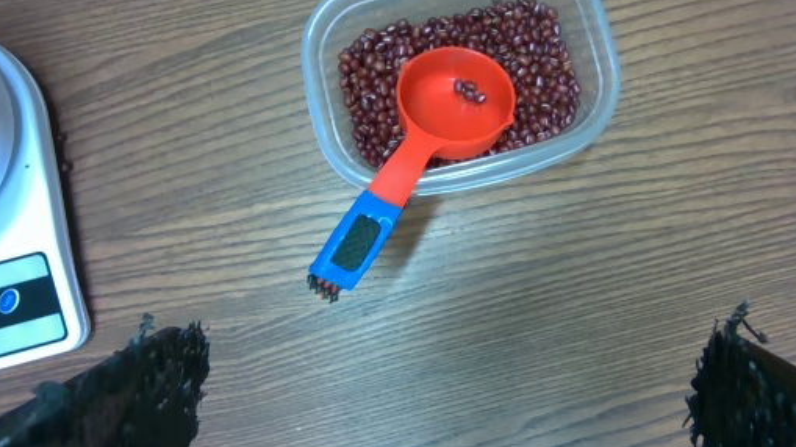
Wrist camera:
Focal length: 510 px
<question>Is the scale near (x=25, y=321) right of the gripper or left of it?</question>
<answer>left</answer>
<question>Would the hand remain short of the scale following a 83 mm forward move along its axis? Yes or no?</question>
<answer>yes</answer>
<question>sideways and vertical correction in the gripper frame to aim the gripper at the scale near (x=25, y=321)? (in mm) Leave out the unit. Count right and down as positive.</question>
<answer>(-260, 137)</answer>
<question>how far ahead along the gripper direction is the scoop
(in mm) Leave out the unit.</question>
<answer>191</answer>
